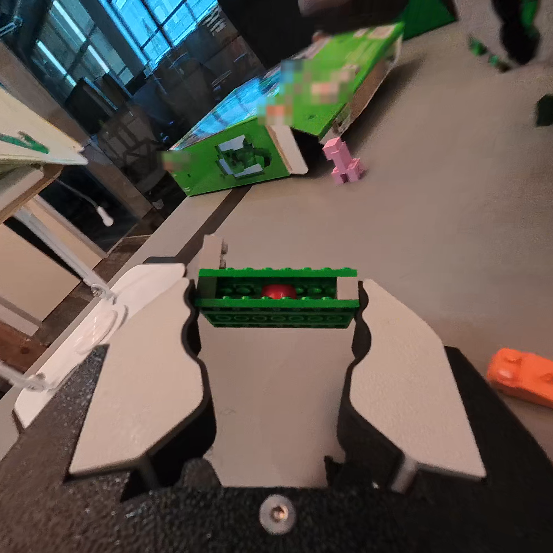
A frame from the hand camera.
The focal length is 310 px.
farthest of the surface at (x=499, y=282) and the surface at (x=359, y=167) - The surface at (x=359, y=167)
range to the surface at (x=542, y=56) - 188 millimeters
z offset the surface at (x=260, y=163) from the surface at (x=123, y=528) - 352 millimeters
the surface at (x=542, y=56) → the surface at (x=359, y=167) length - 138 millimeters
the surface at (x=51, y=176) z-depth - 344 millimeters
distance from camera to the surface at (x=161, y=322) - 97 millimeters
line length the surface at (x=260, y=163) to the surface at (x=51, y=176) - 235 millimeters
